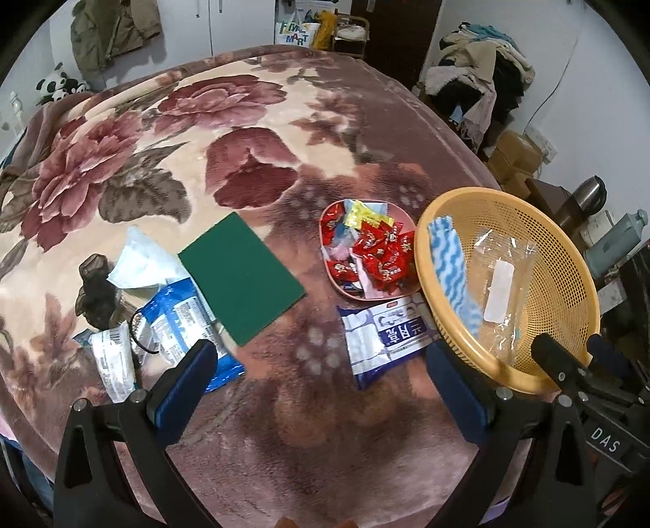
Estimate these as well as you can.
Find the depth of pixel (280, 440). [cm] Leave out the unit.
20.2
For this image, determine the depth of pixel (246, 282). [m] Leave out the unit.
0.279
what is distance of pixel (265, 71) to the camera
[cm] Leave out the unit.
65.4
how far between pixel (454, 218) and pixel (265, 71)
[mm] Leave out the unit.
821
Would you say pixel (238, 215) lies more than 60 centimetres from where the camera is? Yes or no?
no
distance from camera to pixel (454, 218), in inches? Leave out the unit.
11.6
